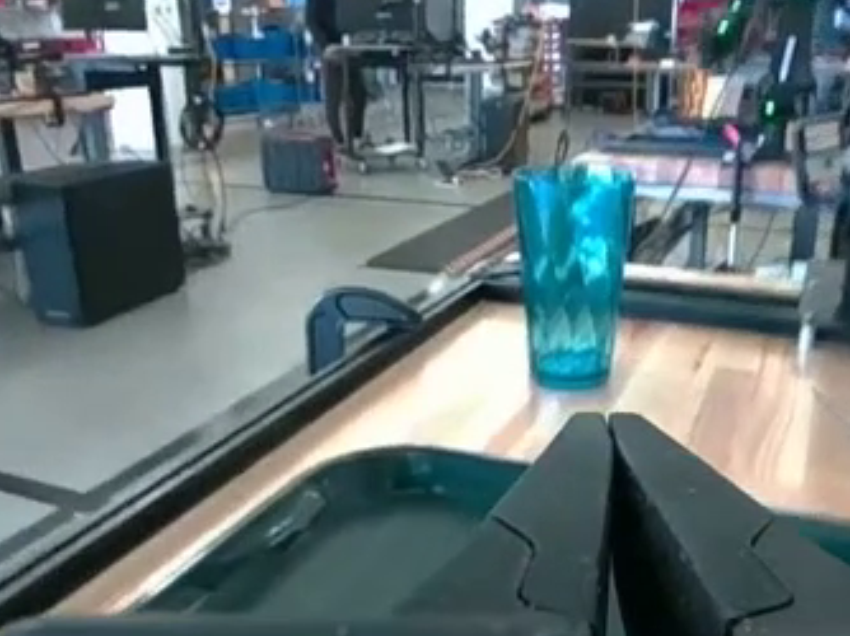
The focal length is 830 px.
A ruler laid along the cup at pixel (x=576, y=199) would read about 163 millimetres.
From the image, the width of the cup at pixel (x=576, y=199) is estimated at 73 millimetres.
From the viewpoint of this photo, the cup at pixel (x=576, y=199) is 569 millimetres away.
